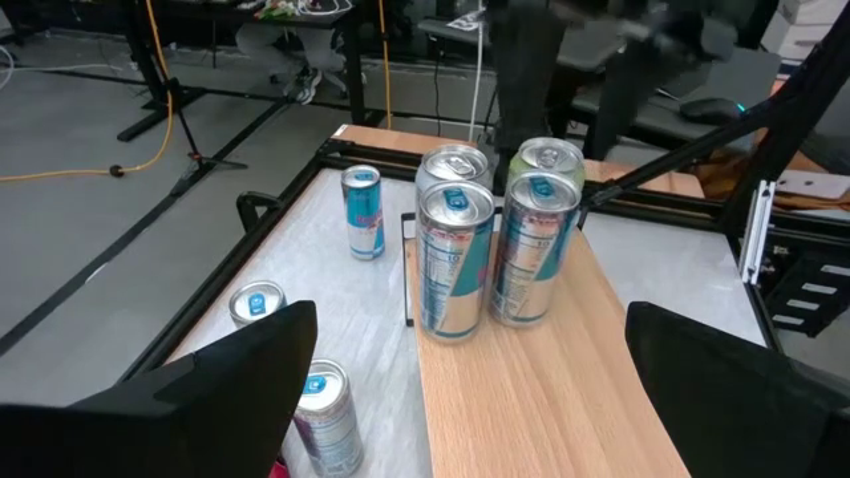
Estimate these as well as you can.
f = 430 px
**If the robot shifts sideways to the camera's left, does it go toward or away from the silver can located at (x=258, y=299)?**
toward

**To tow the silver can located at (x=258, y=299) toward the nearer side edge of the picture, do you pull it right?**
no

